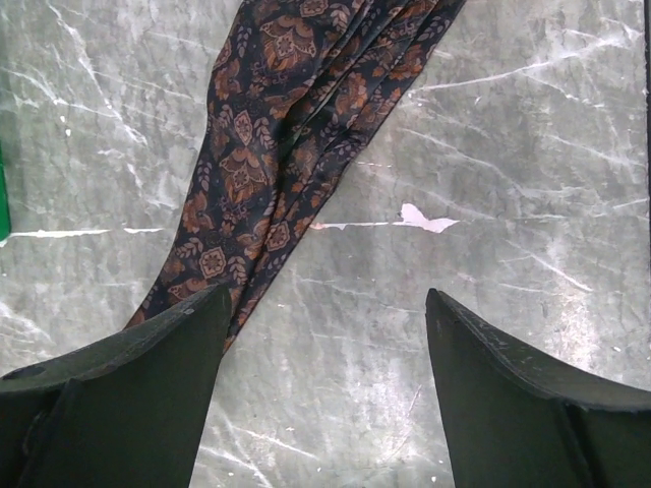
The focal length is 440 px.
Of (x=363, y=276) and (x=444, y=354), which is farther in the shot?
(x=363, y=276)

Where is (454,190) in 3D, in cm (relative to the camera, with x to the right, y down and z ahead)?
(7.5, -3.1, 25.2)

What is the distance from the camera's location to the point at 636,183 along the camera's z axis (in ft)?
0.76

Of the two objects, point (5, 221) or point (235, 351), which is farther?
point (5, 221)

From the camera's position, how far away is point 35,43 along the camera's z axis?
316 mm

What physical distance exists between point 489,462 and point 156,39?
313 millimetres

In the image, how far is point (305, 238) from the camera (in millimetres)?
271

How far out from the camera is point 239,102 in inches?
9.98

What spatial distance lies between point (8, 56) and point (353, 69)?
0.827ft

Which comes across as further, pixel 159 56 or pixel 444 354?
pixel 159 56

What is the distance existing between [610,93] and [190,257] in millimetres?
262

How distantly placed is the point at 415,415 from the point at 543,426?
207 millimetres

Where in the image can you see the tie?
(271, 132)

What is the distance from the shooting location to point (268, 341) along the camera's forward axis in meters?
0.28

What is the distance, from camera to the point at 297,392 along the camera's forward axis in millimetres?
270

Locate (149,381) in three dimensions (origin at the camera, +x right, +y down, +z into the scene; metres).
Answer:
(-0.036, 0.028, 0.091)

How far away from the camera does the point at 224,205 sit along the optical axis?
27.5 centimetres

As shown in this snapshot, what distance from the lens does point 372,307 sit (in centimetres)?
26.1
